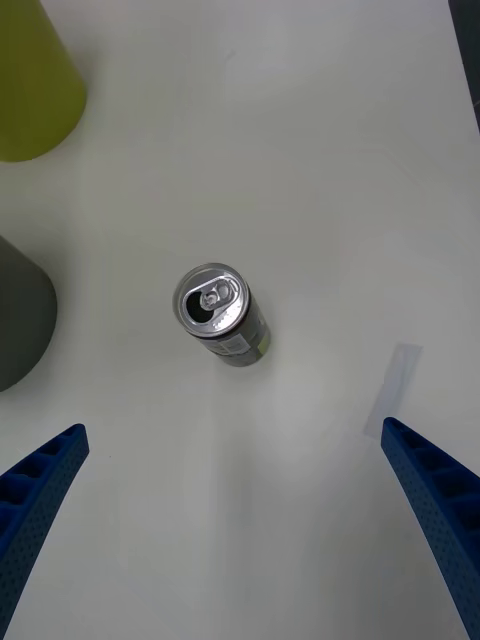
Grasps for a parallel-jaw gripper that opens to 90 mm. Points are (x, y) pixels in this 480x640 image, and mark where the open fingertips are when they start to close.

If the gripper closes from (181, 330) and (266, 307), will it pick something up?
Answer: Yes

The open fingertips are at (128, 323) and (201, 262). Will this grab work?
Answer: No

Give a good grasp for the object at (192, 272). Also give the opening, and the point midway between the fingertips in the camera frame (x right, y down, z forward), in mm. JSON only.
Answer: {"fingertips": [[183, 345], [261, 282]], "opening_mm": 73, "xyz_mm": [-12, -6, 288]}

